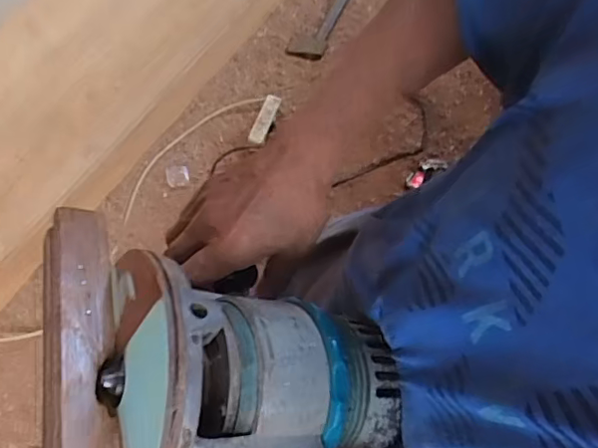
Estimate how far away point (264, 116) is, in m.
1.462
